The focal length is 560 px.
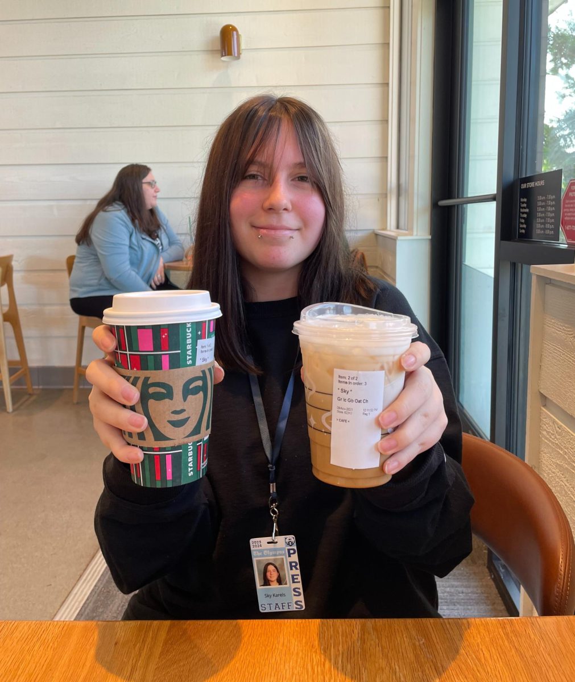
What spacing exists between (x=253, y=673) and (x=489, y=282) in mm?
2010

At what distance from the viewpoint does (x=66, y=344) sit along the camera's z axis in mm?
4215

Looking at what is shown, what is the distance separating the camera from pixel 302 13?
12.1ft

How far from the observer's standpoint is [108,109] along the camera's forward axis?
152 inches

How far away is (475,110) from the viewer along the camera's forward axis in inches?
99.7

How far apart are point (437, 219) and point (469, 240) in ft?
1.39

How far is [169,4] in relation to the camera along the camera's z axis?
12.2ft

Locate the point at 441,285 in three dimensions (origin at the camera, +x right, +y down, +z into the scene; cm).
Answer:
(84, -30, 306)

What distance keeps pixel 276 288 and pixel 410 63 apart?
9.07 ft

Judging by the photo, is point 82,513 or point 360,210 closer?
point 82,513

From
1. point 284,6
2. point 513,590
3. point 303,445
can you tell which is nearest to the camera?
point 303,445

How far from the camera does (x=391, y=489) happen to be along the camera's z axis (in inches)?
27.3

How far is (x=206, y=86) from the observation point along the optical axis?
380 centimetres

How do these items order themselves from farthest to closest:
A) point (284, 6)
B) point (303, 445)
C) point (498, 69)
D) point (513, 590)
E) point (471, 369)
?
point (284, 6)
point (471, 369)
point (498, 69)
point (513, 590)
point (303, 445)

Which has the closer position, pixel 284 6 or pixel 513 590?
pixel 513 590

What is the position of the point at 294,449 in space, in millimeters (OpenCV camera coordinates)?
(13, 183, 953)

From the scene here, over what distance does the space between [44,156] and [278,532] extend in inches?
150

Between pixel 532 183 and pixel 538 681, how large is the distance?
145 cm

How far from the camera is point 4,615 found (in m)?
1.78

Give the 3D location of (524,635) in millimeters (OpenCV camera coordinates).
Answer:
(252, 313, 599)

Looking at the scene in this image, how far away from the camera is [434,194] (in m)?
3.01

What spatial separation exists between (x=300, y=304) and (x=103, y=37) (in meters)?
3.59

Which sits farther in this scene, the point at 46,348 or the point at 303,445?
the point at 46,348
